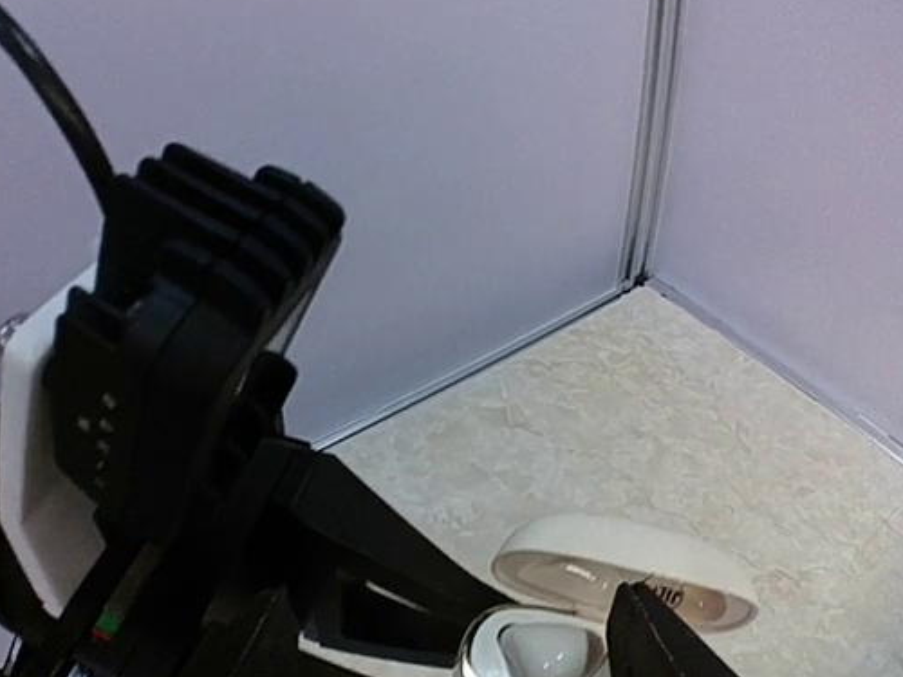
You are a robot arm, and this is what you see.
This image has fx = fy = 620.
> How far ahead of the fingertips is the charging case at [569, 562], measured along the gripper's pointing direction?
Along the tool axis, the charging case at [569, 562] sits beyond the tool tip by 12 millimeters.
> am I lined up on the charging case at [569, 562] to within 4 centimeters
yes
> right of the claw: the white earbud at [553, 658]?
yes
